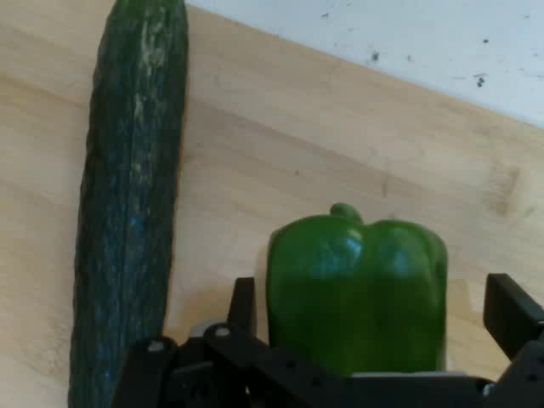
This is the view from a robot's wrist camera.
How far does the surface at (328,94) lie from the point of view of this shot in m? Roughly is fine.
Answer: The photo places the surface at (328,94) at a depth of 0.26 metres.
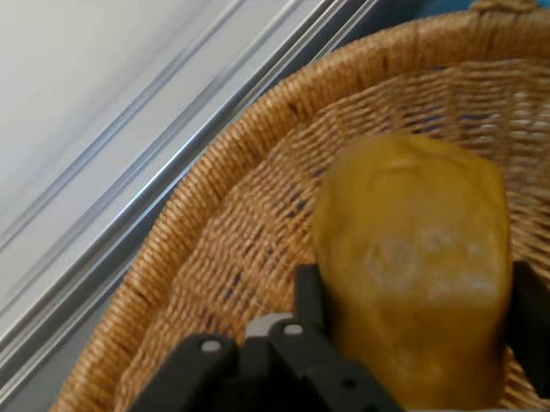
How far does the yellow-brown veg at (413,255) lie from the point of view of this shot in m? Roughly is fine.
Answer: The photo places the yellow-brown veg at (413,255) at a depth of 0.16 metres.
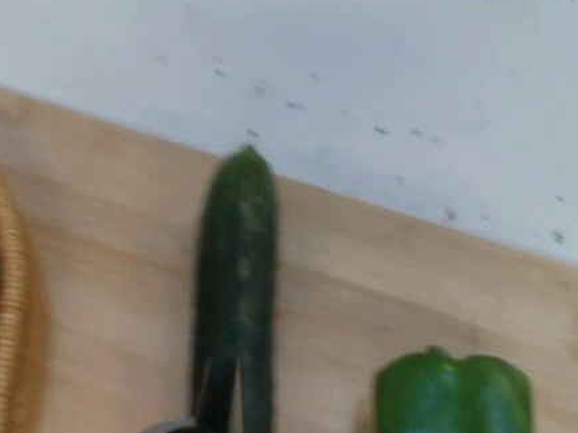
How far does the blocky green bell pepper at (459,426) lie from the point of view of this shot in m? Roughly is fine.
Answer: The photo places the blocky green bell pepper at (459,426) at a depth of 0.33 metres.
